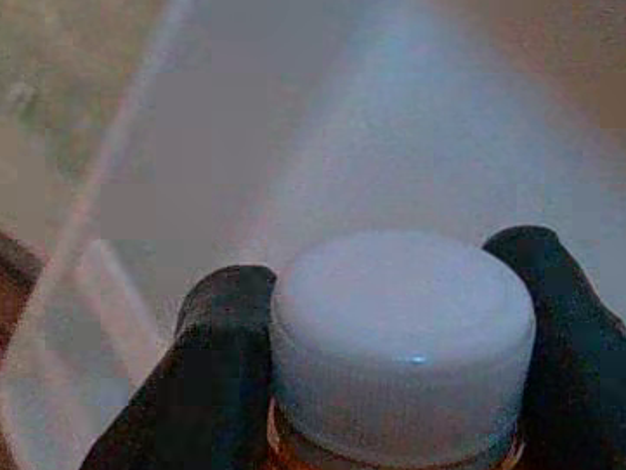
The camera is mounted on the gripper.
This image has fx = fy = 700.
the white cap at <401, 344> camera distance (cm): 6.6
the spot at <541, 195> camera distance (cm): 22.9
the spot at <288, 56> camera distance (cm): 26.4
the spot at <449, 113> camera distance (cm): 25.4
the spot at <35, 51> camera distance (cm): 55.0
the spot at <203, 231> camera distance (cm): 30.9
